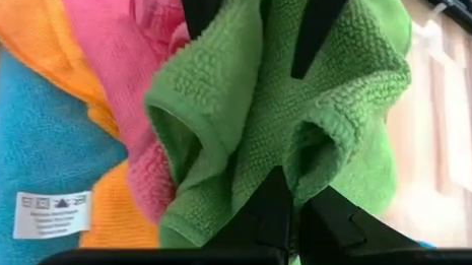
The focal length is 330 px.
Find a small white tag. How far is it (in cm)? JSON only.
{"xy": [53, 215], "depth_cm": 15.1}
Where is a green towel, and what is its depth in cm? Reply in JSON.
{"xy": [199, 94], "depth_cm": 8.6}
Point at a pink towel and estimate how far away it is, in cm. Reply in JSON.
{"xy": [129, 28], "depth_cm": 17.9}
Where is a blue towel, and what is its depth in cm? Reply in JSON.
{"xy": [55, 151], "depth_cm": 17.0}
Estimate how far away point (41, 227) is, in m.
0.146
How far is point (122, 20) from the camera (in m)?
0.179
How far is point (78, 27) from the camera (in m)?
0.171
